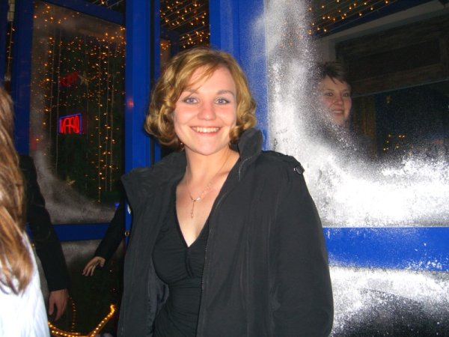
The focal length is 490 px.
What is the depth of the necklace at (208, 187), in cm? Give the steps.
Edge pixels: (224, 163), (190, 217)
Actual size ≈ 14.3 cm
Size in the image = √((224 − 190)² + (217 − 163)²) = 64 px
Depth = focal length × actual size ÷ size in the image = 490 × 14.3 ÷ 64 = 109.5 cm
